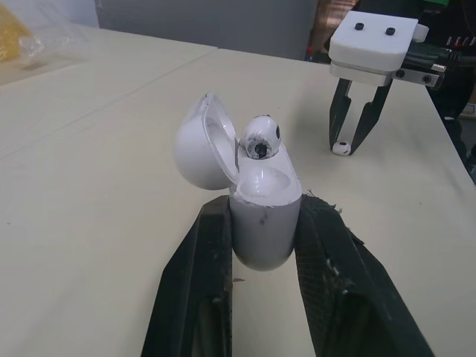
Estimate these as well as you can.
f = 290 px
Tell me how wide the earbud at (262, 139) is. -> 1.1cm.
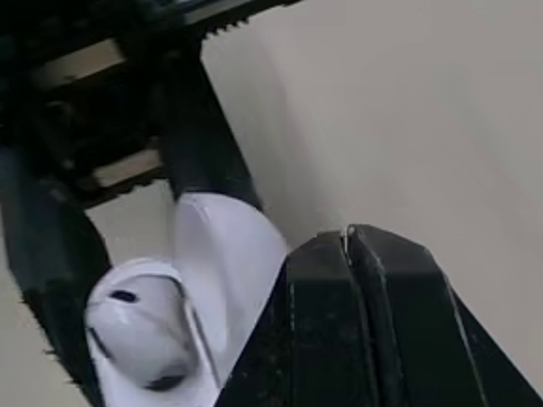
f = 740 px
Tell me how wide the white earbud at (138, 319) is. -> 1.3cm.
